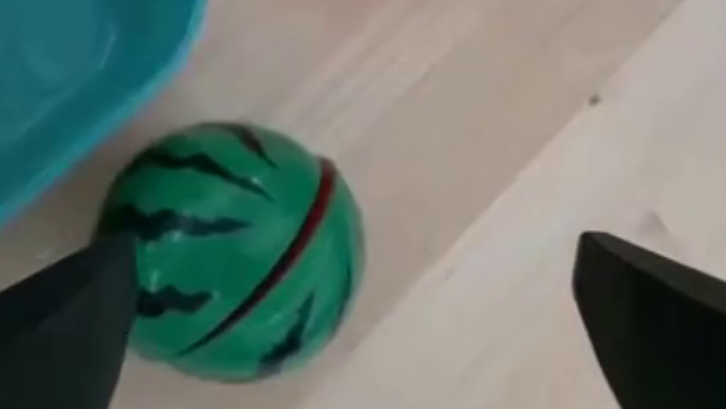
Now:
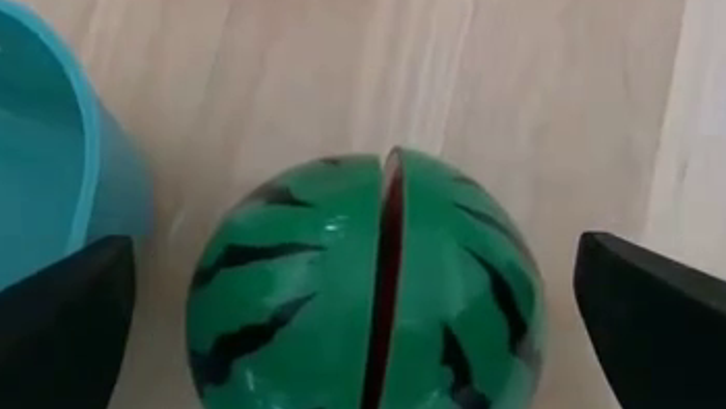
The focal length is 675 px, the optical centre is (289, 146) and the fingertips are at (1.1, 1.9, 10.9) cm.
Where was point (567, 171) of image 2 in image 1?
[386, 231]
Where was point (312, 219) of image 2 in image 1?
[271, 173]
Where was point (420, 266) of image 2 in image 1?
[315, 245]
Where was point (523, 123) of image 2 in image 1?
[384, 184]
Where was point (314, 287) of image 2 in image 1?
[253, 219]
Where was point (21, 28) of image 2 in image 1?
out of view
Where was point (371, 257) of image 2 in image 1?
[295, 224]
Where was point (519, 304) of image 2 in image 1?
[348, 299]
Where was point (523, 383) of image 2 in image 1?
[316, 344]
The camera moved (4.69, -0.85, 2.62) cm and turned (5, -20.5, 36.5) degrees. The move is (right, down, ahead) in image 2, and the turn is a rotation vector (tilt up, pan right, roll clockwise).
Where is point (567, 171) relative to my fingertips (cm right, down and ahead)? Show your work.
Same point in image 1: (386, 231)
Lens distortion: small
With the camera's turn undone = (386, 231) rotated by (-5, 20.5, -36.5) degrees = (702, 135)
Disparity in x = 702 − 567 = 135 px
Pixels from centre = 702 − 289 = 413 px
Depth = (focal length × move right − pixels from centre × move ahead) ÷ disparity = (675 × 4.69 − 413 × 2.62) ÷ 135 = (3165.75 − 1082.06) ÷ 135 = 2083.69 ÷ 135 = 15.4 cm
Right of the camera = (x − centre x) × depth ÷ focal length = (567 − 289) × 15.4 ÷ 675 = 6.3 cm
Down from the camera = (y − centre y) × depth ÷ focal length = (171 − 146) × 15.4 ÷ 675 = 0.6 cm
From the fingertips = (right, down, depth) − fingertips = (6.3, 0.6, 15.4) − (1.1, 1.9, 10.9) = (5.2, -1.3, 4.5) cm
Would closing now pinch that exact spot? no
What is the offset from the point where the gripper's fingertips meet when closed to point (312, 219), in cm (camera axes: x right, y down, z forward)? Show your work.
Same point in image 1: (271, 173)
Lens distortion: small
With the camera's turn undone = (271, 173) rotated by (-5, 20.5, -36.5) degrees = (546, 159)
Disparity in x = 546 − 312 = 234 px
Pixels from centre = 546 − 289 = 257 px
Depth = (focal length × move right − pixels from centre × move ahead) ÷ disparity = (675 × 4.69 − 257 × 2.62) ÷ 234 = (3165.75 − 673.34) ÷ 234 = 2492.41 ÷ 234 = 10.7 cm
Right of the camera = (x − centre x) × depth ÷ focal length = (312 − 289) × 10.7 ÷ 675 = 0.4 cm
Down from the camera = (y − centre y) × depth ÷ focal length = (219 − 146) × 10.7 ÷ 675 = 1.2 cm
From the fingertips = (right, down, depth) − fingertips = (0.4, 1.2, 10.7) − (1.1, 1.9, 10.9) = (-0.7, -0.7, -0.2) cm
Would closing now pinch that exact spot? yes
